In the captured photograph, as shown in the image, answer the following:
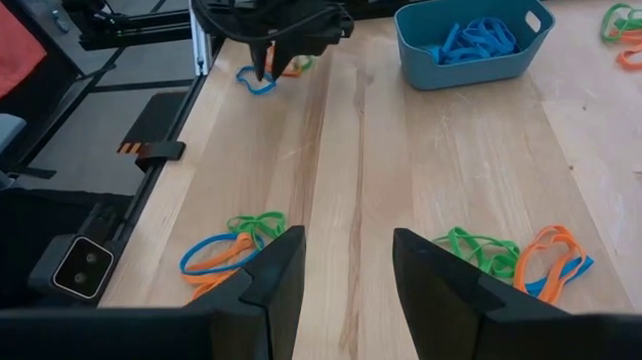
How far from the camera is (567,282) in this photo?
239 mm

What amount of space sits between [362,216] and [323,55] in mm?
270

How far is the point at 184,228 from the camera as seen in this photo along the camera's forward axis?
0.325 meters

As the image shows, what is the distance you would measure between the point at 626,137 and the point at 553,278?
0.173 metres

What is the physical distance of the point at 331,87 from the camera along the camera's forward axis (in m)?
0.422

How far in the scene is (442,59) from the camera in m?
0.395

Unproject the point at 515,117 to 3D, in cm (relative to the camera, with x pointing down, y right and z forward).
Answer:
(-6.5, 20.2, 34.2)

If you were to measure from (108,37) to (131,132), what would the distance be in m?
1.307

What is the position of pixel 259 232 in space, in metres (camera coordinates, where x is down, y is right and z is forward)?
(0.049, -0.057, 0.308)

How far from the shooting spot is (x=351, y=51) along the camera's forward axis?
0.465 metres

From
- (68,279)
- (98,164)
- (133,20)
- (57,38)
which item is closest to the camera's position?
(68,279)

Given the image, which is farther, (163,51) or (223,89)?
(163,51)

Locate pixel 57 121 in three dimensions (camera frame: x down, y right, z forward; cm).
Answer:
(-34.3, -153.3, 191.2)

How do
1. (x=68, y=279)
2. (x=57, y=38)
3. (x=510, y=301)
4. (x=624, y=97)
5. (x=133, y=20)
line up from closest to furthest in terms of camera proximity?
1. (x=510, y=301)
2. (x=68, y=279)
3. (x=624, y=97)
4. (x=133, y=20)
5. (x=57, y=38)

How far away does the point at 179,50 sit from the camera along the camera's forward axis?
2200mm

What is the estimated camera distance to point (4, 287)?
0.445 meters

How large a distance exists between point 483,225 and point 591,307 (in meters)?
0.087

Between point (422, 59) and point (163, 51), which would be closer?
point (422, 59)

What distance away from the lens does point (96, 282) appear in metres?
0.288

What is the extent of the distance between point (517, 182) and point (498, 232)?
57mm

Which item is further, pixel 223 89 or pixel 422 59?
pixel 223 89

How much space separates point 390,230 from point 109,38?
60.4 centimetres

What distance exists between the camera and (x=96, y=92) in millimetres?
2039
